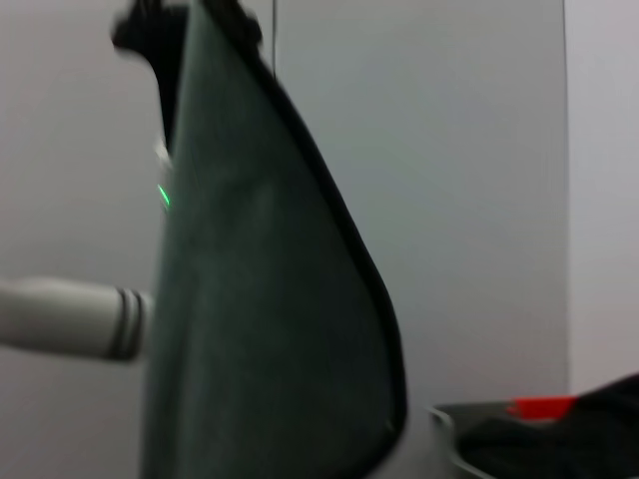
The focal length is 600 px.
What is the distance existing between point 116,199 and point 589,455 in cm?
53.3

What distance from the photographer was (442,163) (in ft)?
2.457

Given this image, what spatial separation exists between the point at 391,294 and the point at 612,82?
0.362 m

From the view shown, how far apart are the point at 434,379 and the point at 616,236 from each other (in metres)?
0.271

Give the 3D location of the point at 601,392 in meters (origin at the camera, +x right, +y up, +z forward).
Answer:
(0.232, -0.128, 0.515)

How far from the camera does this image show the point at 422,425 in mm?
712

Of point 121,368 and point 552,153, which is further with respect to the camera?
point 552,153

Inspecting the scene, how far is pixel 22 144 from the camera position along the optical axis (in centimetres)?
67.8

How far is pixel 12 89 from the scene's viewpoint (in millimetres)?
683

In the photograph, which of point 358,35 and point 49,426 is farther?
point 358,35

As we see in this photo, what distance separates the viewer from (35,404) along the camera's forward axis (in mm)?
651

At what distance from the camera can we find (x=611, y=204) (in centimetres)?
72.1

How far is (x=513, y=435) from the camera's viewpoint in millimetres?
492

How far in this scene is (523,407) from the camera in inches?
25.02

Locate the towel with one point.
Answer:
(271, 319)

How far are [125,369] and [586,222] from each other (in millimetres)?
573

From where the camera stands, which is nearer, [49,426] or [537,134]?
[49,426]

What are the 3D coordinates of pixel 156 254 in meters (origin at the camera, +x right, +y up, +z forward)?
(-0.193, -0.016, 0.688)
